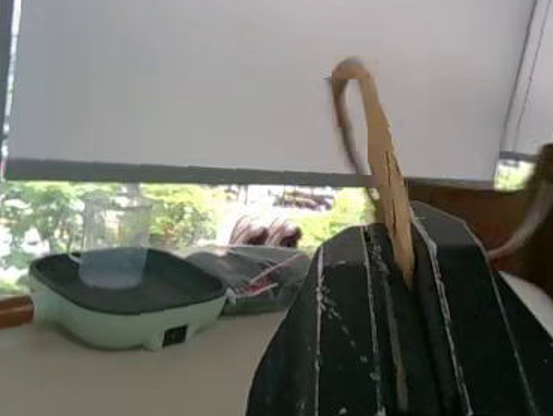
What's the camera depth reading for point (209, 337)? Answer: 63.3 centimetres
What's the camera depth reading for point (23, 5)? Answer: 71.5 centimetres
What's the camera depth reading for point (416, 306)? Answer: 6.9 centimetres
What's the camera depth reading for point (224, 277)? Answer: 69.3 centimetres
